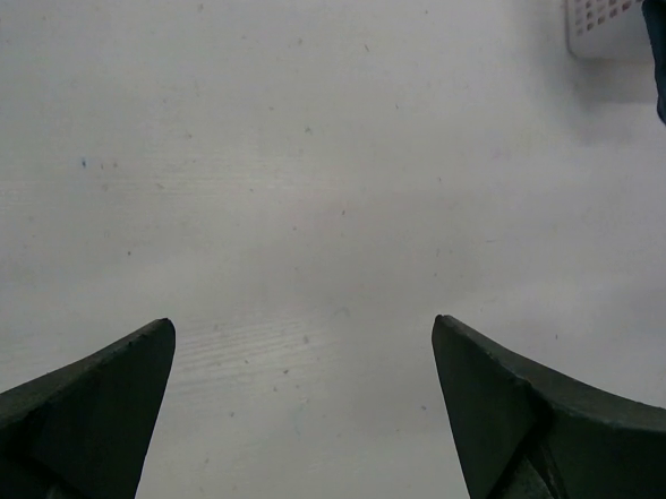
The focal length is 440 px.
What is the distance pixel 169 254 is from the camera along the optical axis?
0.30m

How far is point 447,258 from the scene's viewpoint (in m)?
0.41

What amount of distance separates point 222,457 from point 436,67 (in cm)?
36.8

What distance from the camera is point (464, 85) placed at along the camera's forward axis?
408 millimetres

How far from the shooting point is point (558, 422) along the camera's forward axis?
0.07 m

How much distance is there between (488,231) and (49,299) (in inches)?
14.36

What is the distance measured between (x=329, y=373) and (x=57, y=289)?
0.20 metres

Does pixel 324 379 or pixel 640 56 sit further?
pixel 640 56

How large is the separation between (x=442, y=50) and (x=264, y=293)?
268 millimetres

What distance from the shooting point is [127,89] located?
28.8 centimetres

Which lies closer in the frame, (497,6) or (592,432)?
(592,432)

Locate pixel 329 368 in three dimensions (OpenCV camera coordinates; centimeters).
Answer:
(-0.3, 9.6, 35.7)

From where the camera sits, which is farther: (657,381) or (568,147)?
(657,381)

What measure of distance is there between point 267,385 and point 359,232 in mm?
141

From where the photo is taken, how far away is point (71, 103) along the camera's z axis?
275mm

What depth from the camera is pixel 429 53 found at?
1.278 ft

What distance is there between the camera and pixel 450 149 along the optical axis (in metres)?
0.40

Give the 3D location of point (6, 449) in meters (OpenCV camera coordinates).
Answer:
(-0.051, 0.032, 0.068)

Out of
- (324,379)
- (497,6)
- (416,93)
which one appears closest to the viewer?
(324,379)

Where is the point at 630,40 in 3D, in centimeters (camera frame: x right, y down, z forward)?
(28.7, -20.2, 42.4)

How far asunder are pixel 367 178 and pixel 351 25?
0.12 metres

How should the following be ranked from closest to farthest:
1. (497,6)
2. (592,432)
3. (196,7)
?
(592,432)
(196,7)
(497,6)

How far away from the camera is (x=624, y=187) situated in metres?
0.51
